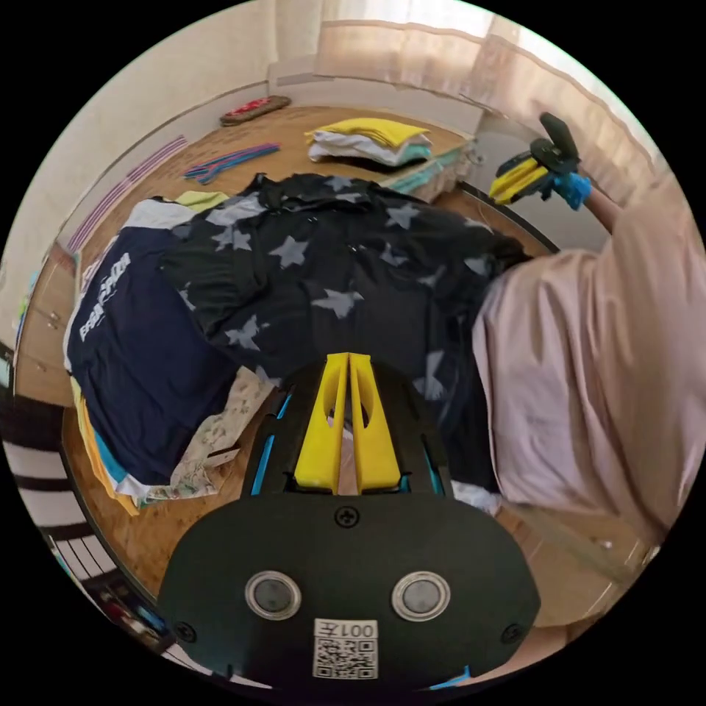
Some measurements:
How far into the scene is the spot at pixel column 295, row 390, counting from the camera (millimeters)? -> ~93 millimeters.
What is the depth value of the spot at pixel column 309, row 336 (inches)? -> ~10 inches.
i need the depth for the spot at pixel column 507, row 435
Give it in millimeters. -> ~179 millimeters.
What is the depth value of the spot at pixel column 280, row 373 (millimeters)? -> ~286 millimeters.
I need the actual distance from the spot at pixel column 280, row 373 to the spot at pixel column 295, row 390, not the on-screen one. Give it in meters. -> ~0.21 meters.
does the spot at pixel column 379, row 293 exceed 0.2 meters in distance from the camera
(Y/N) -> Y.
